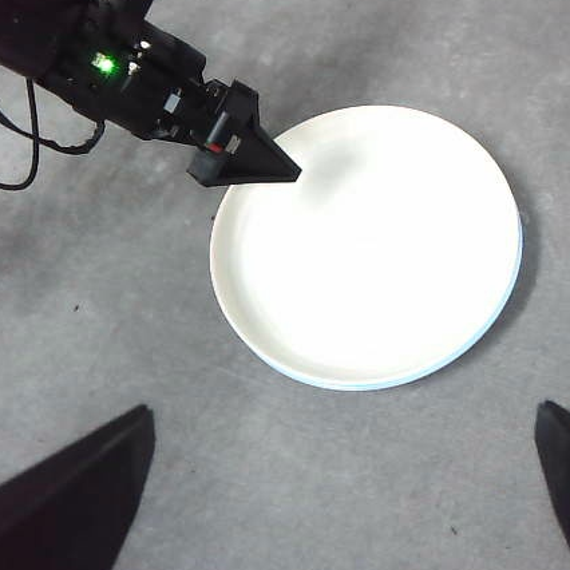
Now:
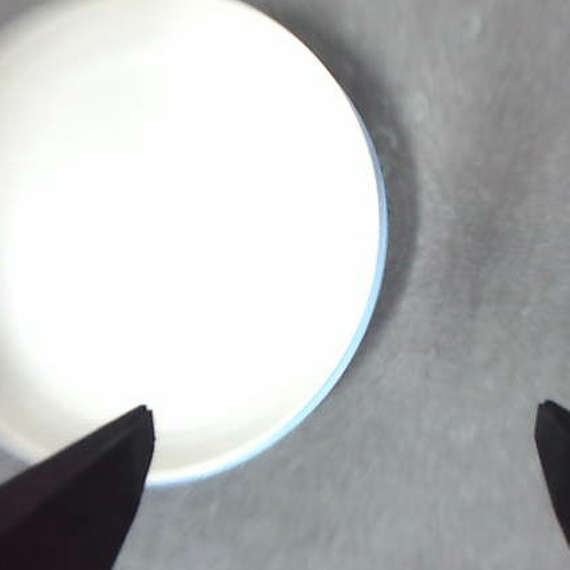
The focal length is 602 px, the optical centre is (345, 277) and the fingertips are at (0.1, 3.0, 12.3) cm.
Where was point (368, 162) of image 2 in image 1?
[514, 219]
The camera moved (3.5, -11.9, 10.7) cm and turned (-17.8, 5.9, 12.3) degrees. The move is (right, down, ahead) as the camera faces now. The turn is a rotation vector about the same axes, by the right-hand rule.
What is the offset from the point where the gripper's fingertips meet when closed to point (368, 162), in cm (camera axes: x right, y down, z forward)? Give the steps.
Same point in image 1: (514, 219)
Lens distortion: small
Without the rotation = (514, 219) rotated by (17.8, -5.9, -12.3) degrees = (423, -9)
Shift in y = -9 - 162 = -171 px
Pixels from centre = -9 - 277 = -286 px
Depth = (focal length * move down - pixels from centre * move ahead) / shift = (602 * (-11.9) - (-286) * 10.7) / (-171) = (-7163.8 - (-3060.2)) / (-171) = -4103.6 / (-171) = 24.0 cm
Right of the camera = (x - centre x) * depth / focal length = (368 - 345) * 24.0 / 602 = 0.9 cm
Down from the camera = (y - centre y) * depth / focal length = (162 - 277) * 24.0 / 602 = -4.6 cm
From the fingertips = (right, down, depth) - fingertips = (0.9, -4.6, 24.0) - (0.1, 3.0, 12.3) = (0.8, -7.6, 11.7) cm
Between the fingers? no
